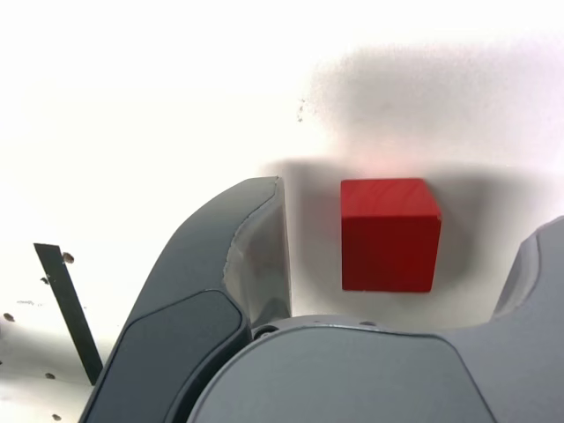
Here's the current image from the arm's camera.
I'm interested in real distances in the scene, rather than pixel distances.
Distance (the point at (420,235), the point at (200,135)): 11.7 centimeters
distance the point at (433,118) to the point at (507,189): 5.2 centimeters
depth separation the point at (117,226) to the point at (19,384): 10.7 centimeters
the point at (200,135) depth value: 17.9 centimeters
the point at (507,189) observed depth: 16.6 centimeters
